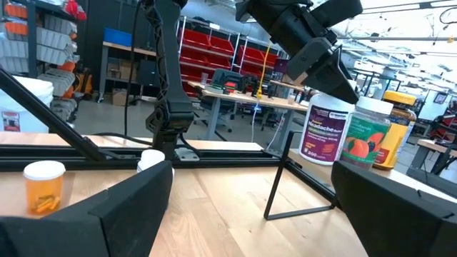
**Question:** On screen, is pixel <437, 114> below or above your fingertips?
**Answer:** Above.

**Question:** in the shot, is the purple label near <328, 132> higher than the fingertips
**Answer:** Yes.

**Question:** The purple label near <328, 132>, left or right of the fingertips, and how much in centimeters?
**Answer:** Right by 13.6cm.

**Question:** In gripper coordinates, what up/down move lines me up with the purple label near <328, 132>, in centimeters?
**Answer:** Down by 6.9cm.

